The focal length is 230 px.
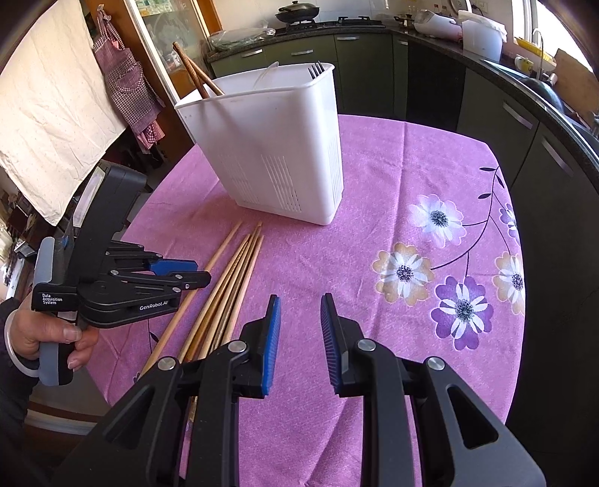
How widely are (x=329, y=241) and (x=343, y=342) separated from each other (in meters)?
0.163

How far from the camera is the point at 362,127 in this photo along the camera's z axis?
1.124 feet

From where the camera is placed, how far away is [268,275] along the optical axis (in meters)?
0.233

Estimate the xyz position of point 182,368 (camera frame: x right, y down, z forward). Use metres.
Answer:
(-0.041, 0.044, 0.068)

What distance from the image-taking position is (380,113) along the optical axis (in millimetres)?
1516

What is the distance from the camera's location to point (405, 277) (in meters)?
0.201

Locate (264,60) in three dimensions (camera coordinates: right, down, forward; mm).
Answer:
(-222, -1271, 1181)

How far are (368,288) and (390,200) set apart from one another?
112 mm

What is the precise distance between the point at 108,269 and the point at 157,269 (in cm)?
7.3

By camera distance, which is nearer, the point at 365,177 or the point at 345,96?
the point at 365,177

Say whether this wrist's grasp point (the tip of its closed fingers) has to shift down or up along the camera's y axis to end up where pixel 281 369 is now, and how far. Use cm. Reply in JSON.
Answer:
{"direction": "down", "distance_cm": 7.0}

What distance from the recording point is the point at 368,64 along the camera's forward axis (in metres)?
1.171

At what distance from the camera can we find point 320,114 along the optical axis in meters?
0.141

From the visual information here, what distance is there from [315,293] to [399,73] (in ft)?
5.396

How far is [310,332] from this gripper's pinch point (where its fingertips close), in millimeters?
76

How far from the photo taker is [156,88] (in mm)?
841

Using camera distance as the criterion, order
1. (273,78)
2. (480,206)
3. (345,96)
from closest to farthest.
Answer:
1. (273,78)
2. (480,206)
3. (345,96)

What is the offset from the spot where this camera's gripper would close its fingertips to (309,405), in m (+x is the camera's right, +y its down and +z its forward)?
(0.009, 0.095, 0.030)

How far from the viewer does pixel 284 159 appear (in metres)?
0.180

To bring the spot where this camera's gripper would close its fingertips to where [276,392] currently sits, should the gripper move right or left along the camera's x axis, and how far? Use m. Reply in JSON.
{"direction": "left", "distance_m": 0.019}

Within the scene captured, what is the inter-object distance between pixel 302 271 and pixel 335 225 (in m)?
0.064

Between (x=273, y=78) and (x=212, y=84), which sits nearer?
(x=212, y=84)

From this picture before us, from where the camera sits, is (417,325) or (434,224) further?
(434,224)

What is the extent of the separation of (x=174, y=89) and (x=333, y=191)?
121.5 centimetres

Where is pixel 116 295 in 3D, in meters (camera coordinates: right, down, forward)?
(-0.118, 0.032, 0.114)

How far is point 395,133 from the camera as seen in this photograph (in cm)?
31.9

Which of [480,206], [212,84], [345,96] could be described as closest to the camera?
[212,84]
